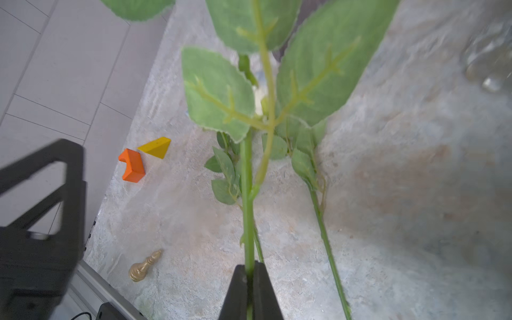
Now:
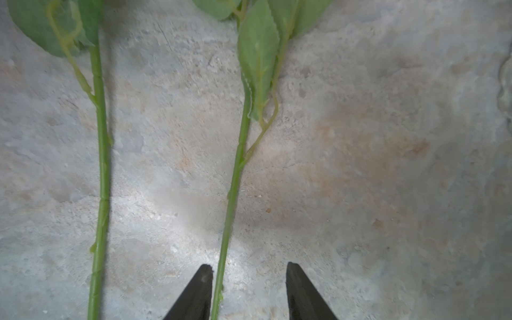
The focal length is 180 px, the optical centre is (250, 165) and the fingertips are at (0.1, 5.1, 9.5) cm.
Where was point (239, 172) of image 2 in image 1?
[321, 219]
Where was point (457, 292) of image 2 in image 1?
out of view
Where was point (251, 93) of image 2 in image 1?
[308, 180]
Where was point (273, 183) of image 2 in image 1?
[345, 218]
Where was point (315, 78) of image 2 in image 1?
[338, 154]
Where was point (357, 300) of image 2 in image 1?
[484, 292]
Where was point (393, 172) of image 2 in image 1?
[431, 175]
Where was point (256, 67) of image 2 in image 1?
[304, 169]
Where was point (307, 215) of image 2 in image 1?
[381, 230]
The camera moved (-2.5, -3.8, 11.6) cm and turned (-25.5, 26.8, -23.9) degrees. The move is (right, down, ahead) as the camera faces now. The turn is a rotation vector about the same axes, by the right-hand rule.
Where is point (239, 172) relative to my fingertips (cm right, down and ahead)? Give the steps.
In image 1: (321, 219)
Lens distortion: small, but non-square pixels can throw off triangulation
Estimated depth ~ 12.9 cm
Right of the camera = (x - centre x) * depth / focal length = (239 - 250) * 12.9 / 180 = -0.8 cm
Down from the camera = (y - centre y) * depth / focal length = (172 - 165) * 12.9 / 180 = 0.5 cm
From the fingertips = (right, down, depth) - fingertips = (-0.8, 0.5, 12.9) - (0.1, 5.1, 9.5) = (-0.9, -4.6, 3.4) cm
If I closed now, would that point be between the fingertips? no
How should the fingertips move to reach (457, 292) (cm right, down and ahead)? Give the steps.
In image 1: out of view, so can't triangulate
Estimated depth ~ 15.5 cm
Right of the camera ~ 18.0 cm
Down from the camera ~ 10.3 cm
From the fingertips = (right, down, depth) - fingertips = (18.0, 10.3, 15.5) - (0.1, 5.1, 9.5) = (17.9, 5.2, 6.0) cm
If I closed now, would that point be between the fingertips? no
